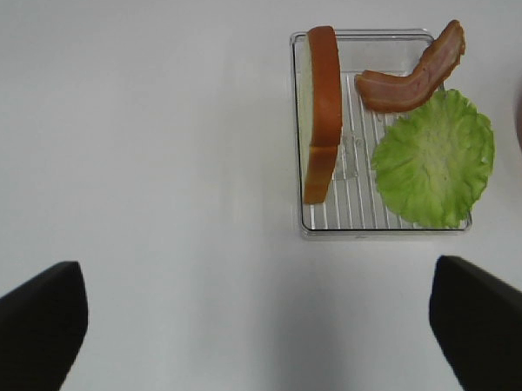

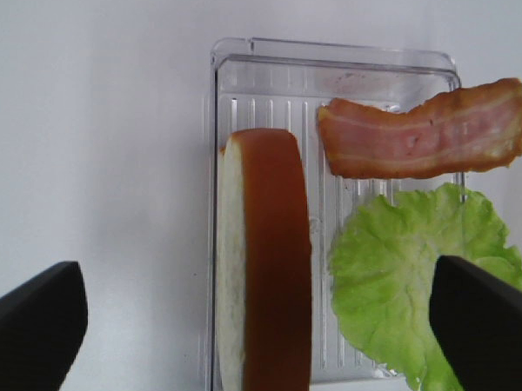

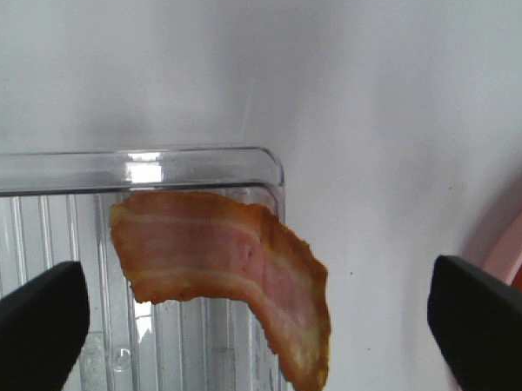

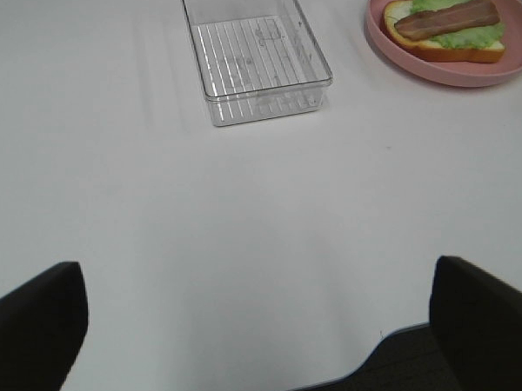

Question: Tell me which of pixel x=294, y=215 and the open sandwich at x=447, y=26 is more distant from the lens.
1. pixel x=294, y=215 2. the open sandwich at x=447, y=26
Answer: 2

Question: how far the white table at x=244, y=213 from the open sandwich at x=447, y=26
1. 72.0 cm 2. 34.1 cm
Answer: 2

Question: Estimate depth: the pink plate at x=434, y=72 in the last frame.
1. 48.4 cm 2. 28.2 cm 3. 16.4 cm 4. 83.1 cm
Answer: 1

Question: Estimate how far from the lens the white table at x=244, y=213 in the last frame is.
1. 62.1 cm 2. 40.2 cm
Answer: 2

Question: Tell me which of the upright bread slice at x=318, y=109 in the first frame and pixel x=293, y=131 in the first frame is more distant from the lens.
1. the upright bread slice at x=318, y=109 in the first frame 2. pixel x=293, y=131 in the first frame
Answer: 2

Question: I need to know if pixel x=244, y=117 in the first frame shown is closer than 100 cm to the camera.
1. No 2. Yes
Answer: 2

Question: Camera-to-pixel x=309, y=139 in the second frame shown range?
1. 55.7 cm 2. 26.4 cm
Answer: 2

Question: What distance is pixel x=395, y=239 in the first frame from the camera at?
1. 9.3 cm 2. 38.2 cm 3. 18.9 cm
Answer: 2

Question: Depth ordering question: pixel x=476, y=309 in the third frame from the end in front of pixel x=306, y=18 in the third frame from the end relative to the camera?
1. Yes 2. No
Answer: 1

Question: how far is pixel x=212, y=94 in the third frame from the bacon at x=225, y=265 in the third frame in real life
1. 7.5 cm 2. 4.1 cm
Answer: 1

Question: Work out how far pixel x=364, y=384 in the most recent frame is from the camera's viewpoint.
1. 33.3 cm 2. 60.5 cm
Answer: 1

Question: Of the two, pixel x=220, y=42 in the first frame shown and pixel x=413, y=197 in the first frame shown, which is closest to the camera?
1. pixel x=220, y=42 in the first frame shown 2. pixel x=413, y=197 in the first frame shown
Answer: 2

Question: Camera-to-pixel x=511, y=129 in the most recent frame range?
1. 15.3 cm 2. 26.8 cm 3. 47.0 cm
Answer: 3

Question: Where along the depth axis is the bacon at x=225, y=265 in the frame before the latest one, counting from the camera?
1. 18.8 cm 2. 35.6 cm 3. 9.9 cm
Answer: 1

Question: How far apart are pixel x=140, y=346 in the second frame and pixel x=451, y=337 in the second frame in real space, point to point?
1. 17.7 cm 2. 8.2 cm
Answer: 1

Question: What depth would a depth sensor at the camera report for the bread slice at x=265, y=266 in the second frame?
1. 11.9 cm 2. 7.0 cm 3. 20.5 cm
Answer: 1

